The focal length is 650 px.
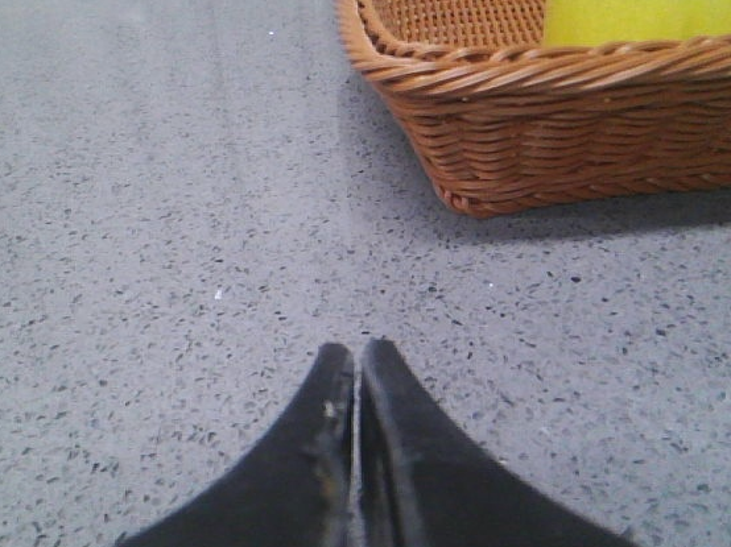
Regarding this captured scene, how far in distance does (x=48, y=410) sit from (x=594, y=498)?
139mm

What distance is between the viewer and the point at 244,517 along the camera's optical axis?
0.059 metres

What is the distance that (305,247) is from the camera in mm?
228

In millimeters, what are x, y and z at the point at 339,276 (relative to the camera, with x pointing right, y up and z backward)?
(-9, -1, -215)

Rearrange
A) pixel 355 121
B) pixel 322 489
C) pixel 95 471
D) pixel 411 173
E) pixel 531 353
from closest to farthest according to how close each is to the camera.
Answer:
pixel 322 489 → pixel 95 471 → pixel 531 353 → pixel 411 173 → pixel 355 121

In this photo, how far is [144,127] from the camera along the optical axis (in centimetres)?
31.6

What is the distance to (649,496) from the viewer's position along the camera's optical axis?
149mm

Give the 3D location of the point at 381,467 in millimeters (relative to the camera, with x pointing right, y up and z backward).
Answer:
(2, -23, -78)

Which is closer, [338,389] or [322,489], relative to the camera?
[322,489]

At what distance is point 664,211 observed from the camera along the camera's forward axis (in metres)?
0.233

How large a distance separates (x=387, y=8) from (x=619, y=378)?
31.0 centimetres

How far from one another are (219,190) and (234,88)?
110 millimetres

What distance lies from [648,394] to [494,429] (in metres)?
0.041

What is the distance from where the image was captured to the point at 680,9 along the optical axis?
0.226 m

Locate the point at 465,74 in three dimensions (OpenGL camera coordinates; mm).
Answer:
(27, 54, -175)

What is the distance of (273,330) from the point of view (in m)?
0.196

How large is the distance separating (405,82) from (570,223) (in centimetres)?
8.7

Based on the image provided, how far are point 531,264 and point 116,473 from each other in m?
0.136

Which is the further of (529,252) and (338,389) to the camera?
(529,252)

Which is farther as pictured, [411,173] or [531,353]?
[411,173]

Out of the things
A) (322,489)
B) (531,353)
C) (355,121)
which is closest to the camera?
(322,489)

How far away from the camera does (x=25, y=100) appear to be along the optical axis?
0.351 m

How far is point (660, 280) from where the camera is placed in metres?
0.205
